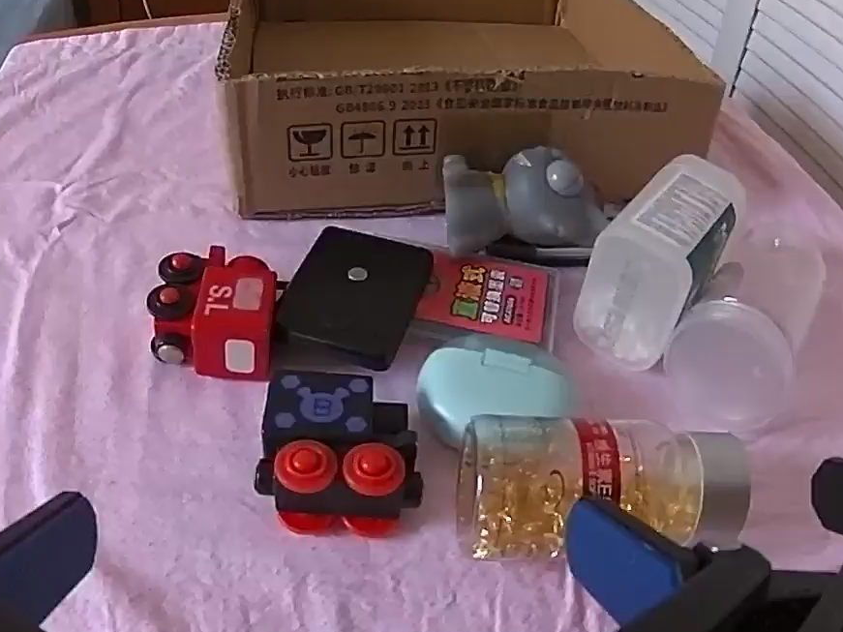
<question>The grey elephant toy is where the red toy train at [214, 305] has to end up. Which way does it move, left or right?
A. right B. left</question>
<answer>A</answer>
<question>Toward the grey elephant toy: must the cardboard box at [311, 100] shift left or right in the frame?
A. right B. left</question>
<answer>A</answer>
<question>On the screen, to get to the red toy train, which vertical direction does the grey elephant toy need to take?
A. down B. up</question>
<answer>A</answer>
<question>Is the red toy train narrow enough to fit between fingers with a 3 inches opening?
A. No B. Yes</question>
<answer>B</answer>
